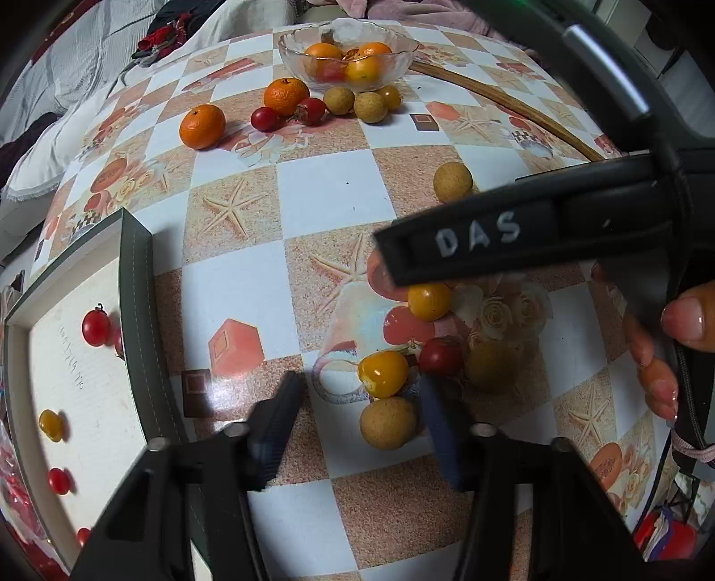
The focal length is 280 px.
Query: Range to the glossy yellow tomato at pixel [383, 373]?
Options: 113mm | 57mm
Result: 113mm
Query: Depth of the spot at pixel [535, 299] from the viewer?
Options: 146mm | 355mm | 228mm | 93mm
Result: 146mm
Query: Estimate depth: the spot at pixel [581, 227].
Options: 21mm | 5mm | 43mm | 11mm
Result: 43mm
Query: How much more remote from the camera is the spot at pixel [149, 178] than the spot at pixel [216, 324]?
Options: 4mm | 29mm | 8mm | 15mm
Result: 29mm
